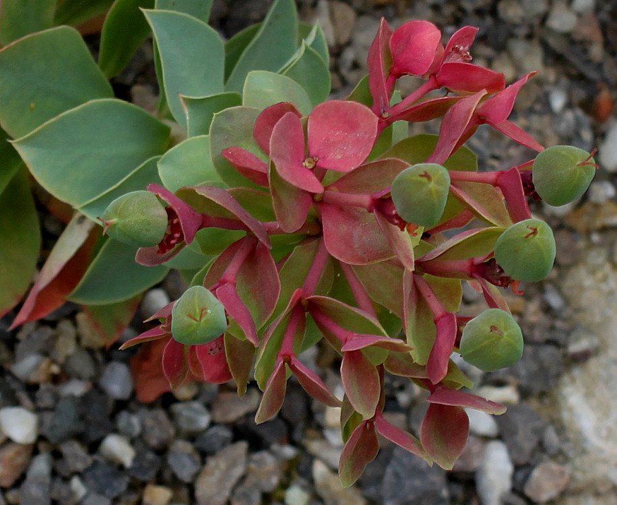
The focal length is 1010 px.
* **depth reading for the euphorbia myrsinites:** 125 mm
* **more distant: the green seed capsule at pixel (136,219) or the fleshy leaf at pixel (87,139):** the fleshy leaf
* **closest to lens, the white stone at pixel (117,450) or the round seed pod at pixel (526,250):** the round seed pod
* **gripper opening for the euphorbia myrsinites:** 60 mm
